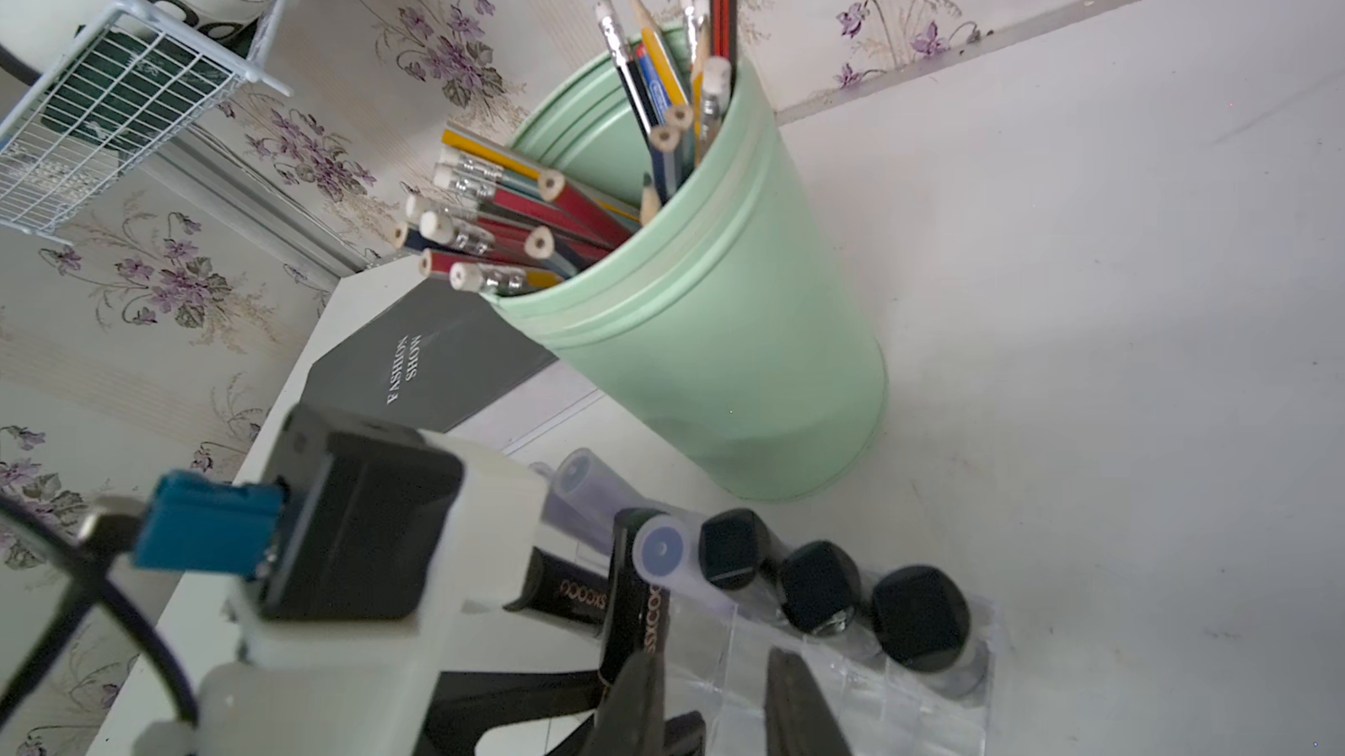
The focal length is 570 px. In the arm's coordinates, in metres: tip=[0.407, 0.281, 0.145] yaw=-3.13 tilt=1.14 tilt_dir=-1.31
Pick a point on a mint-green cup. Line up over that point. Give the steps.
Mint-green cup: pixel (712, 326)
Spot straight below the gripper: (897, 736)
Error right in the picture ≈ -0.010 m
Error up in the picture ≈ 0.089 m
Picture right, in the arm's axes = (cos(yaw), sin(yaw)) = (cos(-3.13), sin(-3.13)) = (-1.000, -0.012)
Picture up, in the arm's axes = (-sin(yaw), cos(yaw)) = (0.012, -1.000)
Move = error right × picture right + error up × picture up = -0.010 × (-1.000, -0.012) + 0.089 × (0.012, -1.000) = (0.011, -0.089) m
Target = tip + move = (0.407, 0.281) + (0.011, -0.089) = (0.418, 0.192) m
Distance to move = √(0.011² + (-0.089)²) = 0.090 m
Lined up before moving (within 0.02 m)? 0.090 ≥ 0.02, so no
